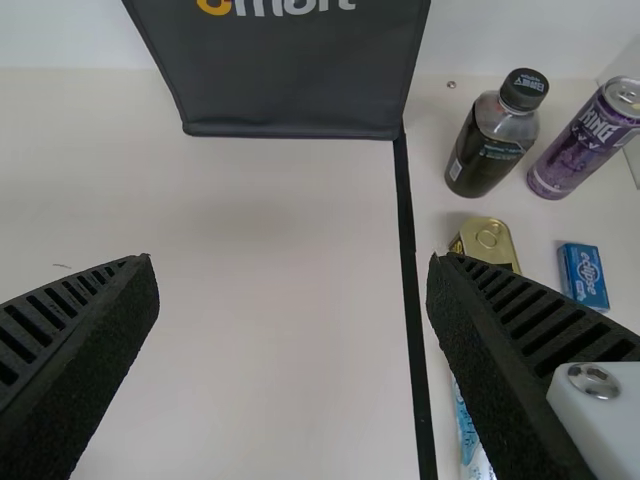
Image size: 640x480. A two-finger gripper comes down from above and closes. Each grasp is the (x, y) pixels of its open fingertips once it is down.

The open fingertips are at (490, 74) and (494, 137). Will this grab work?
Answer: No

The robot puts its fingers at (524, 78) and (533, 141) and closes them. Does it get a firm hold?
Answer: Yes

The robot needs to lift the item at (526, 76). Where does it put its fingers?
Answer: [[475, 83], [549, 132]]

